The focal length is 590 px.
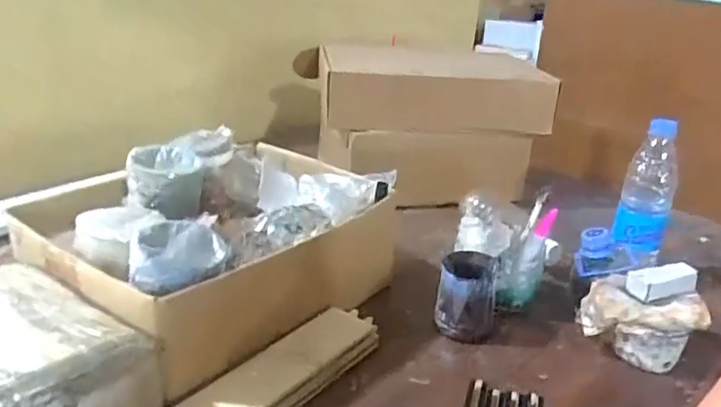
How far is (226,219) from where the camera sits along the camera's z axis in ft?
2.330

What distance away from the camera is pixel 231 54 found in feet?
3.873

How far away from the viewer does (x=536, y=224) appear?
612 mm

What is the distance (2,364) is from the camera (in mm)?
414

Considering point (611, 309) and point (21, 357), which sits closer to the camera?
point (21, 357)

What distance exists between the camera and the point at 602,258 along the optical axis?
650mm

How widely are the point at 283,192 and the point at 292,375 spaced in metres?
0.189

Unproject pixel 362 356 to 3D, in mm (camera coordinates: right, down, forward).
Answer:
(2, 152, 578)

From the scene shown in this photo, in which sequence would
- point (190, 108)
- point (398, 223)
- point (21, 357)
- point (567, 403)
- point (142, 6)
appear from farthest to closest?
point (190, 108) > point (142, 6) > point (398, 223) > point (567, 403) > point (21, 357)

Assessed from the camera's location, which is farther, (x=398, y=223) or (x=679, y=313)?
(x=398, y=223)

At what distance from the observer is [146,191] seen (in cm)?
60.0

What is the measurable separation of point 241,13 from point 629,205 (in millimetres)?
803

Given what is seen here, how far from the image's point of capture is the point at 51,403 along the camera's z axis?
396 mm

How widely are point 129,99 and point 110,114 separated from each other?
0.050 metres

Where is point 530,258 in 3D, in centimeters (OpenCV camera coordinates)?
(18.7, 6.0, 63.0)

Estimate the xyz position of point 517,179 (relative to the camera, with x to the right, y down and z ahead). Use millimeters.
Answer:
(262, -40, 962)

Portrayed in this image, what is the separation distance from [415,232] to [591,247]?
267 mm

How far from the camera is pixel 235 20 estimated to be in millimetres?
1152

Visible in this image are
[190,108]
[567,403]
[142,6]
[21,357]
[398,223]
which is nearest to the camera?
[21,357]

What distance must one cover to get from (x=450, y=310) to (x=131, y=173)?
35.0 cm

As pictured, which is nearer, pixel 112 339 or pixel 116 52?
pixel 112 339

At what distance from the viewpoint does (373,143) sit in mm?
898

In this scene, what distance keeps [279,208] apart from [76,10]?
2.377 ft
